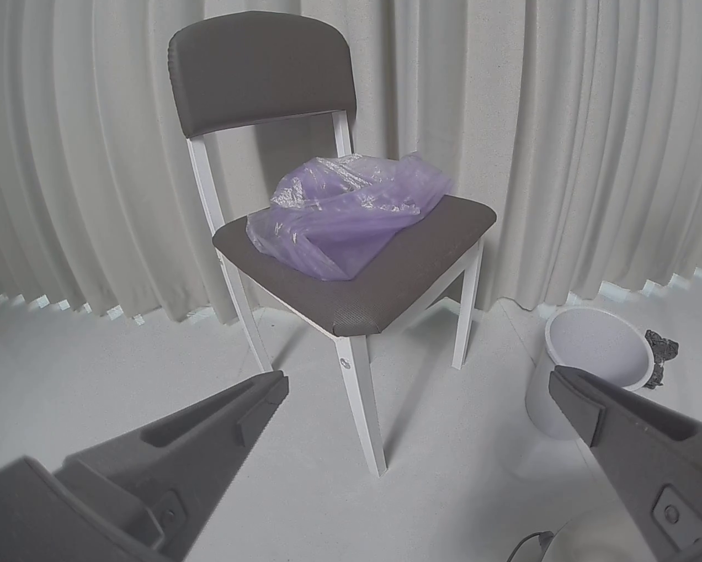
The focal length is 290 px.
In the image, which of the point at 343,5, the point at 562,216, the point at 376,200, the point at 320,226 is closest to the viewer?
the point at 320,226

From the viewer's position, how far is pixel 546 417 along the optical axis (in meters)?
0.498

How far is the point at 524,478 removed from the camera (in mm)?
456

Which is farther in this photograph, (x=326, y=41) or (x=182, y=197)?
(x=182, y=197)

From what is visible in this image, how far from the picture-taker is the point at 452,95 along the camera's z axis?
0.541m

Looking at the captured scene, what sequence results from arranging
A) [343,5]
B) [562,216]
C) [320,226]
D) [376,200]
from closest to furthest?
[320,226] → [376,200] → [343,5] → [562,216]

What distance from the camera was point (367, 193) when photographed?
403 millimetres

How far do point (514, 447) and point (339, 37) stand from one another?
3.192 ft

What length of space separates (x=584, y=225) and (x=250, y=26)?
3.096 feet

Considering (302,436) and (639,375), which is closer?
(639,375)

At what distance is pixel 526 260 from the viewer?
0.757m

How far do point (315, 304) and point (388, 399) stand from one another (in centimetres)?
46.5

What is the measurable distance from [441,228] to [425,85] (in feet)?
1.152

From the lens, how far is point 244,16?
36.7cm

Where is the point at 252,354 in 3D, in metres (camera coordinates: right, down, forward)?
(-0.287, 0.215, 0.832)

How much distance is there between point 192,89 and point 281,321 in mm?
707

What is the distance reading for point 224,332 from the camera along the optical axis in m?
0.917

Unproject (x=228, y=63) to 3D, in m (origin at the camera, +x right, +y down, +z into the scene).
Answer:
(-0.225, -0.350, 0.389)

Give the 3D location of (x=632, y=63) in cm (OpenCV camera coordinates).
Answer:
(70.9, -54.9, 36.8)

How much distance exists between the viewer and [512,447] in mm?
515

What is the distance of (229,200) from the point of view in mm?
764

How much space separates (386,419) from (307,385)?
220 mm

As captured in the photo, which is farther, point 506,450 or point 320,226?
point 506,450
